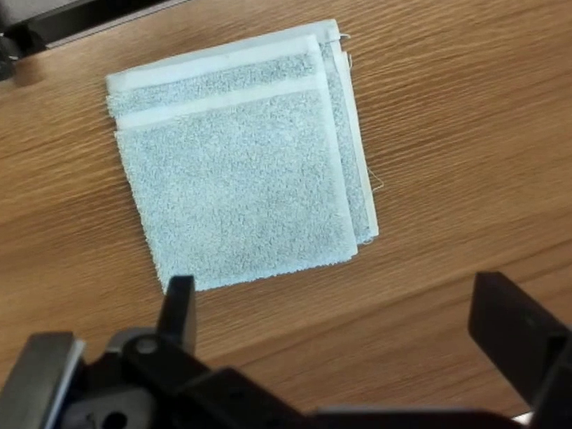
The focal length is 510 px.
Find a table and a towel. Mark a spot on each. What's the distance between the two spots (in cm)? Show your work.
Table: pixel (517, 166), depth ≈ 40.7 cm
Towel: pixel (236, 173), depth ≈ 37.2 cm
Offset across the image ≈ 22.1 cm
Depth offset = 40.7 - 37.2 = 3.5 cm
Straight-line distance = √(offset across the image² + depth offset²) = √(22.1² + 3.5²) = 22.4 cm
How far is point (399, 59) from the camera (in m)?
0.377
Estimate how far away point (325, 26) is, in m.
0.360
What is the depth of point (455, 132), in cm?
39.5
